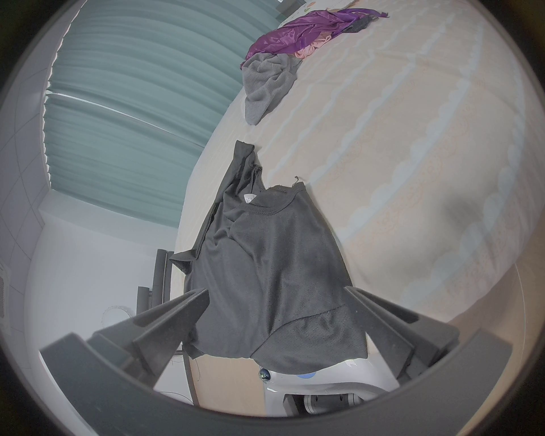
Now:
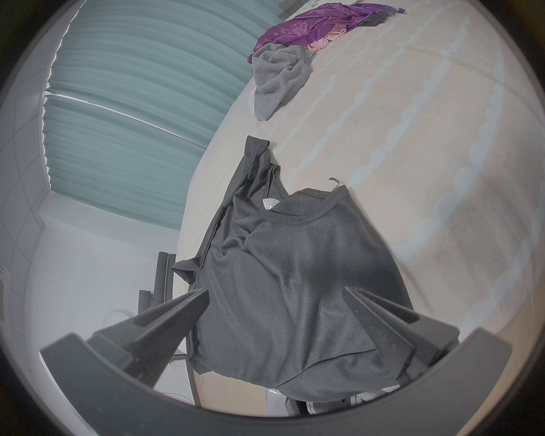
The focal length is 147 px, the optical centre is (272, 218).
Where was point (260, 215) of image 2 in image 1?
[241, 207]
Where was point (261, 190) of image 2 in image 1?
[247, 188]
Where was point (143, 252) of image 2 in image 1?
[142, 249]
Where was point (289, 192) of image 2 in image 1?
[266, 189]
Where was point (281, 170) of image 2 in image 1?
[262, 171]
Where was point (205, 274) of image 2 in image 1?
[200, 263]
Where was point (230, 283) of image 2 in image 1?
[219, 268]
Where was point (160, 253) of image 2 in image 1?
[159, 250]
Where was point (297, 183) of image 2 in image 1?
[273, 181]
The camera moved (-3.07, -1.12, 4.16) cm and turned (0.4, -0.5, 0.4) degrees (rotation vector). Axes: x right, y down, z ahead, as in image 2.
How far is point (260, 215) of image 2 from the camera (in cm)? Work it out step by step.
Match in image 1: (241, 207)
Lens distortion: small
Corrected for the turn = (241, 207) rotated by (-0.4, 0.5, -0.4) degrees = (242, 208)
Disparity in x = 242 - 260 = -18 px
Pixels from centre = 242 - 272 = -30 px
Depth = (focal length * move right - pixels from centre * move ahead) / disparity = (147 * (-3.07) - (-30) * 4.16) / (-18) = (-451.29 - (-124.8)) / (-18) = -326.49 / (-18) = 18.1 cm
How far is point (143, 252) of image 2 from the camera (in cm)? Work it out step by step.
Match in image 1: (142, 249)
Lens distortion: too large to triangulate
Depth by eye ~ 181.9 cm
